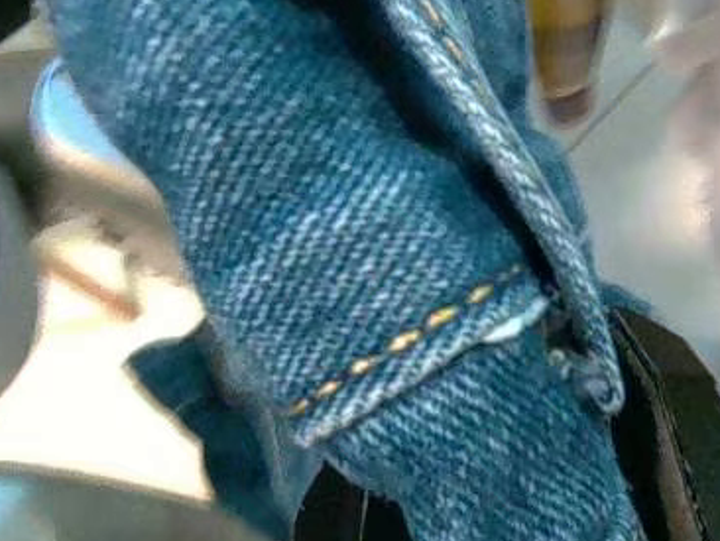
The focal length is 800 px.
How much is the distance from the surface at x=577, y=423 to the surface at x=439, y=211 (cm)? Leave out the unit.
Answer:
2.0
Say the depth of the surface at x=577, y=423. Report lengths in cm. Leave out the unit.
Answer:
6.3
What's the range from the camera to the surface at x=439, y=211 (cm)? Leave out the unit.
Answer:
6.2
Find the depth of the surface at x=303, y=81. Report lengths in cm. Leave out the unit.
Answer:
6.2
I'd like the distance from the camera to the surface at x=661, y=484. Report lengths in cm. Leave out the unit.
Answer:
7.2
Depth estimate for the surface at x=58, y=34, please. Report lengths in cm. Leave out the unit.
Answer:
7.2
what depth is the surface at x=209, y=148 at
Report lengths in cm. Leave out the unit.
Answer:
6.3
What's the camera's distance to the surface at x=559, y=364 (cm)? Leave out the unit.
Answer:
6.4
